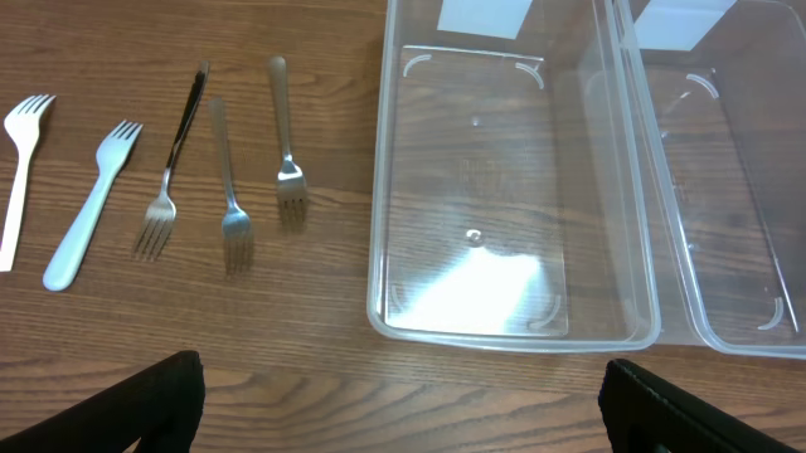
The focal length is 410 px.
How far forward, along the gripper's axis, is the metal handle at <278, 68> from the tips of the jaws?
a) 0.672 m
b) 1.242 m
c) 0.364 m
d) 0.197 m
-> c)
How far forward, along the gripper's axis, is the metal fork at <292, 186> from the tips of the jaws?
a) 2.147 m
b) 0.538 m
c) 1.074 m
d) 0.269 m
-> d)
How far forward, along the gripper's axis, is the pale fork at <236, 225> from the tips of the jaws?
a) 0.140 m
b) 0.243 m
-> b)
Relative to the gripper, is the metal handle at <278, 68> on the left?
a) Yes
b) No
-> a)
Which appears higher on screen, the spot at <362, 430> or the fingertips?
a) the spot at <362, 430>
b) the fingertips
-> b)
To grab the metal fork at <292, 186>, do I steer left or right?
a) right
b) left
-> b)
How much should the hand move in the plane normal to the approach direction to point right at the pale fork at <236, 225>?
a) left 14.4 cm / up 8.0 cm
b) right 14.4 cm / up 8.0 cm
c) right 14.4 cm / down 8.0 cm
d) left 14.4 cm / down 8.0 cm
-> d)
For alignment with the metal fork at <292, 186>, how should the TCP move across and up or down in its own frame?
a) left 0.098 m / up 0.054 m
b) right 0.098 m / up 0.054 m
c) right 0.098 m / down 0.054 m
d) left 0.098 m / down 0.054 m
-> d)
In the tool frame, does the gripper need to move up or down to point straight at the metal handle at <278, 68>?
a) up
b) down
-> a)
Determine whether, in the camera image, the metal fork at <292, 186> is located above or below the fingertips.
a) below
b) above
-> b)
